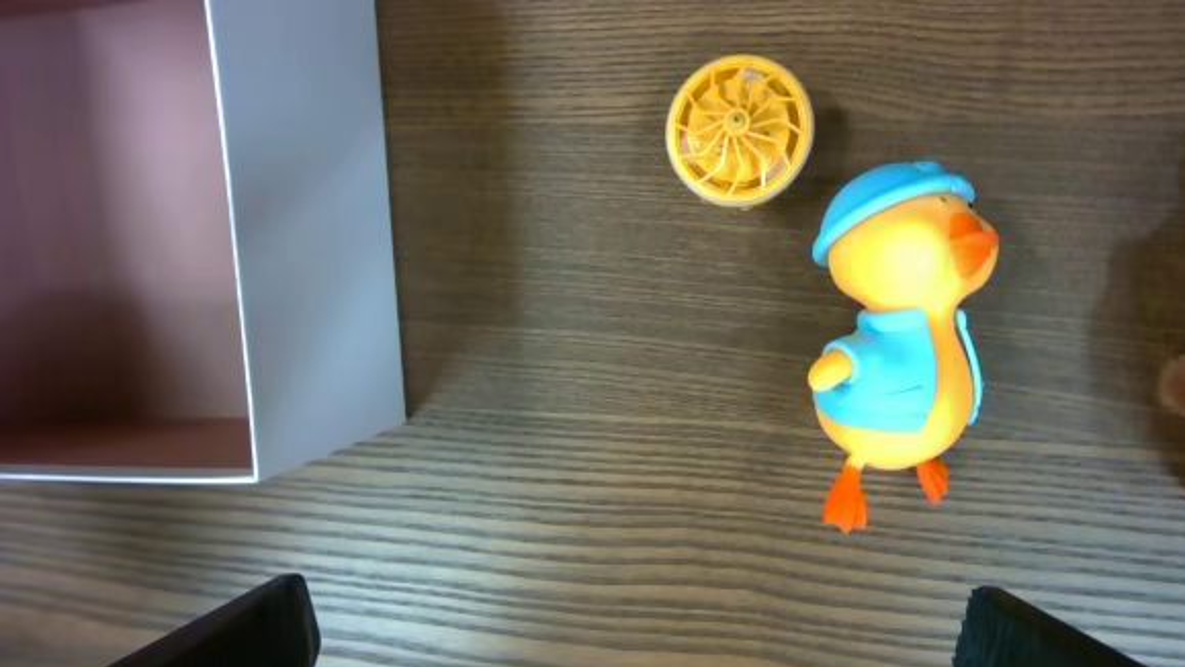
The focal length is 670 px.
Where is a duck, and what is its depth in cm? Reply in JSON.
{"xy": [907, 246], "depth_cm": 20.6}
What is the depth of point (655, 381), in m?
0.274
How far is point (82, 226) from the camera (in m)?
0.308
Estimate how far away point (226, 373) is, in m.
0.306
